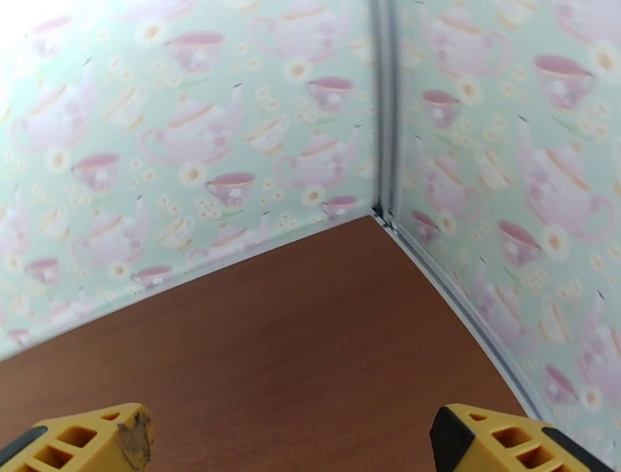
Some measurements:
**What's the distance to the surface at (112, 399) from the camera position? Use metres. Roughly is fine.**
0.32 m

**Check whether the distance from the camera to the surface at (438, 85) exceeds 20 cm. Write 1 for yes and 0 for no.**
1

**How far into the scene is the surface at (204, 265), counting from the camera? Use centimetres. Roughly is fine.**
50 cm

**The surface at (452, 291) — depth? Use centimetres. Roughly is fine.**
41 cm

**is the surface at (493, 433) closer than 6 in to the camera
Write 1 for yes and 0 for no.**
1

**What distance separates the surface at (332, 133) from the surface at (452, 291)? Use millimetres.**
279 mm

